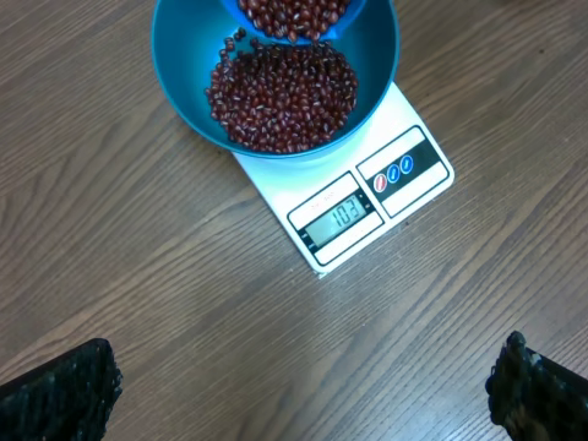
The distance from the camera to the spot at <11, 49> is 38 centimetres.
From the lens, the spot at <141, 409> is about 35 centimetres away.
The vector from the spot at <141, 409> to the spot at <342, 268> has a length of 21 centimetres.
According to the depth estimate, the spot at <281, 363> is 35 centimetres from the camera.
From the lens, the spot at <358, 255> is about 36 centimetres away.
